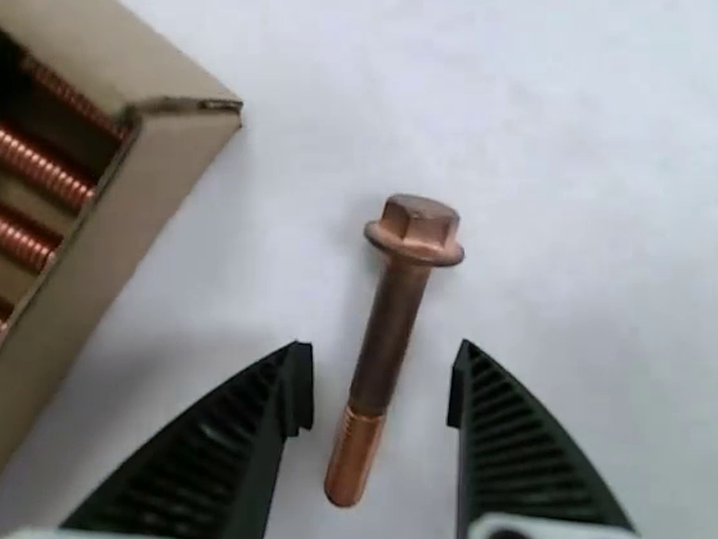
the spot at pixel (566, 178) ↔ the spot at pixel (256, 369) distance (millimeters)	78
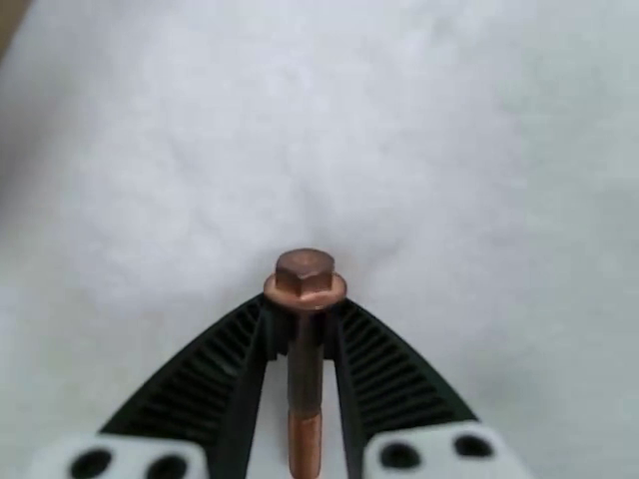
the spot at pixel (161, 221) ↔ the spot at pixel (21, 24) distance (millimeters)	58
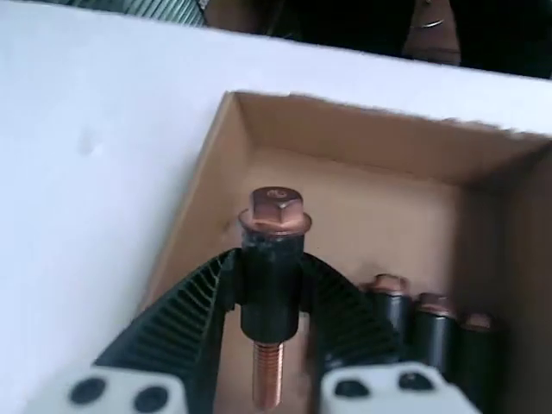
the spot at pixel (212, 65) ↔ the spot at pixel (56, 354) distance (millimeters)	202
